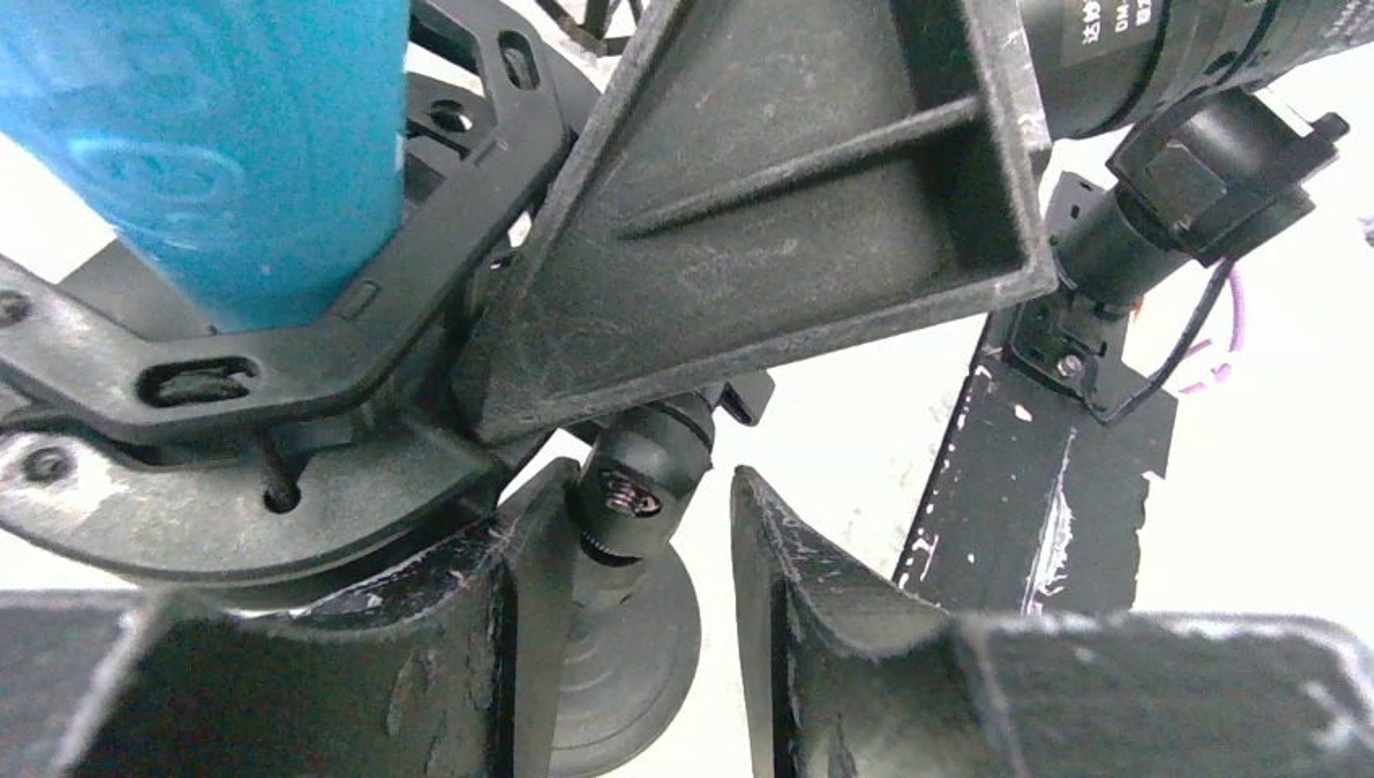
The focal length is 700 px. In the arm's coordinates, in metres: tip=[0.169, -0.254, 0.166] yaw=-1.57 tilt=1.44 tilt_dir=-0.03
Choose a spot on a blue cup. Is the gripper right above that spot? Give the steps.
Blue cup: pixel (229, 146)
Where the gripper would land: (656, 475)
Gap right in the image ≈ -0.056 m
Gap up in the image ≈ -0.014 m (measured in the arm's xy plane; from this camera angle, the point appears above the landing spot)
Image right, in the arm's axes = (cos(yaw), sin(yaw)) = (cos(-1.57), sin(-1.57)) = (0.001, -1.000)
Image up, in the arm's axes = (-sin(yaw), cos(yaw)) = (1.000, 0.001)
Move = gap right · image right + gap up · image up = -0.056 · (0.001, -1.000) + (-0.014) · (1.000, 0.001) = (-0.014, 0.056) m
Goal = tip + move = (0.169, -0.254) + (-0.014, 0.056) = (0.155, -0.198) m
Length of the move = √((-0.014)² + 0.056²) = 0.058 m
Lined up (within 0.02 m)? 0.058 ≥ 0.02, so no
